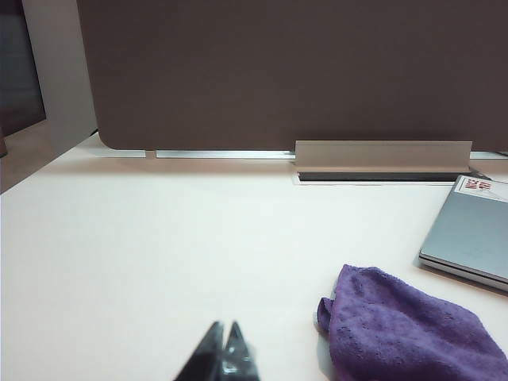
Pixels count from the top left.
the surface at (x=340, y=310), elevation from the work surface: 0.033 m
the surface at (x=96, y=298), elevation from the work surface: 0.000 m
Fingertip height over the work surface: 0.179 m
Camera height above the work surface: 0.252 m
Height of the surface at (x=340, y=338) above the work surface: 0.031 m
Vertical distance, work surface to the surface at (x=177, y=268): 0.000 m
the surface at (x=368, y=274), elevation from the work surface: 0.024 m
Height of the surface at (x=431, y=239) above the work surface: 0.021 m
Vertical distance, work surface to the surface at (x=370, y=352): 0.036 m
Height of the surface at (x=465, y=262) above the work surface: 0.021 m
